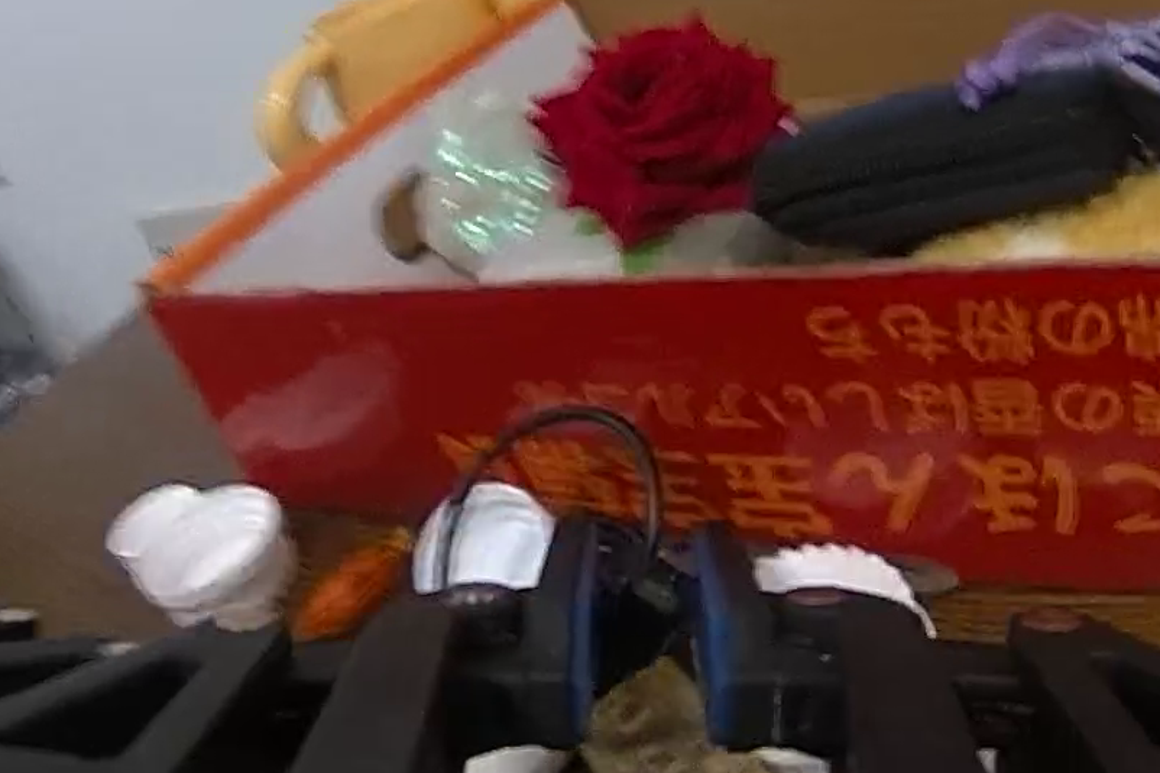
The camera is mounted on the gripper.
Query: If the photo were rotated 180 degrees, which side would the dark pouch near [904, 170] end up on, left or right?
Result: left
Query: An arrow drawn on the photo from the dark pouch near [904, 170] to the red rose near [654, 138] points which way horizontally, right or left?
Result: left
